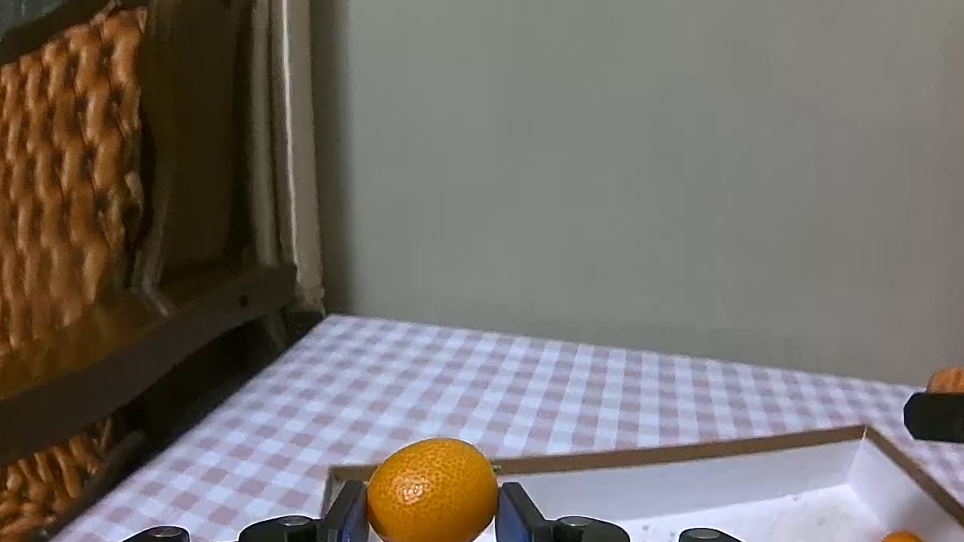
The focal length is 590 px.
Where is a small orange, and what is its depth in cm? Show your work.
Pixel: (431, 493)
Opposite edges: (392, 456), (474, 538)
Size in the image = √((474 − 392)² + (538 − 456)²) = 116 px
Real size ≈ 3.0 cm
Depth = focal length × real size / size in the image = 590 × 3.0 / 116 = 15.3 cm
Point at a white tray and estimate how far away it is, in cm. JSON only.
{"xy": [814, 500], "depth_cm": 29.6}
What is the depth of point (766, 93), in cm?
43.2
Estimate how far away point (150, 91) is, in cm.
44.5
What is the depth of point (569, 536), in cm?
10.5
